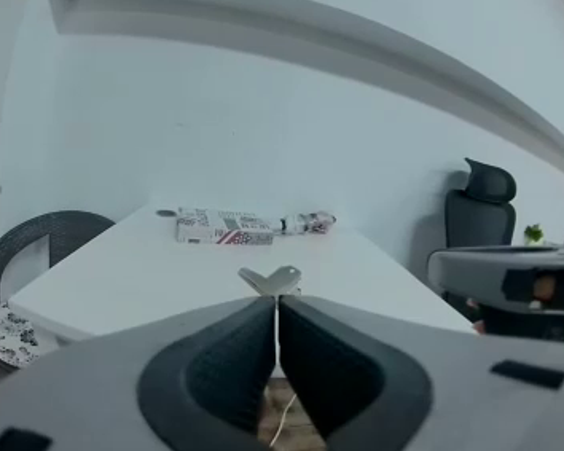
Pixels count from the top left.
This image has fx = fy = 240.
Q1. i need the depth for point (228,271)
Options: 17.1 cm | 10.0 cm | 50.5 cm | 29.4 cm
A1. 50.5 cm

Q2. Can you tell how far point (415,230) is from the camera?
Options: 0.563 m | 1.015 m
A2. 1.015 m

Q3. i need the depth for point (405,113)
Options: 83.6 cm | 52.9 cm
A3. 83.6 cm

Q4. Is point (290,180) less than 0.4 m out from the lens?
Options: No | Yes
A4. No

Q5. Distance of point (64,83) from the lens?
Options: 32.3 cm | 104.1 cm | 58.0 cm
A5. 58.0 cm

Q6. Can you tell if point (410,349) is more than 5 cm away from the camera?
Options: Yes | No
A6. Yes

